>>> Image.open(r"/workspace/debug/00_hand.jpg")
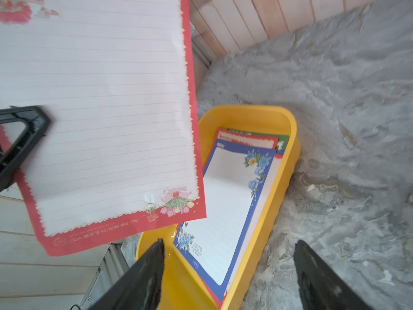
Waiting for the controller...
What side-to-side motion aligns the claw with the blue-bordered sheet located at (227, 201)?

0.8 cm to the left

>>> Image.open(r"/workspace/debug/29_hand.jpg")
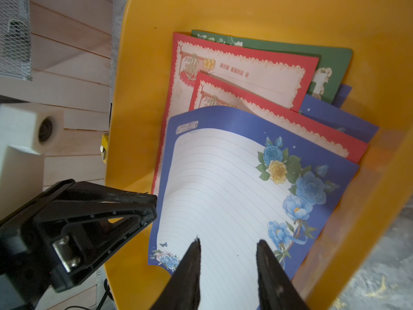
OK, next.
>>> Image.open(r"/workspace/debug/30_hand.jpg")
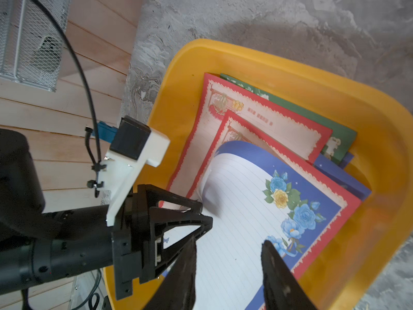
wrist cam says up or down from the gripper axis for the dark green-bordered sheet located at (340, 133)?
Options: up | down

up

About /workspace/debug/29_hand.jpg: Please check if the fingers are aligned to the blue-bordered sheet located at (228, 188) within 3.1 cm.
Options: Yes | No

Yes

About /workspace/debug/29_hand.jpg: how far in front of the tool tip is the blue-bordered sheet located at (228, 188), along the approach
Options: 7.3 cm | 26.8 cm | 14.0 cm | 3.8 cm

7.3 cm

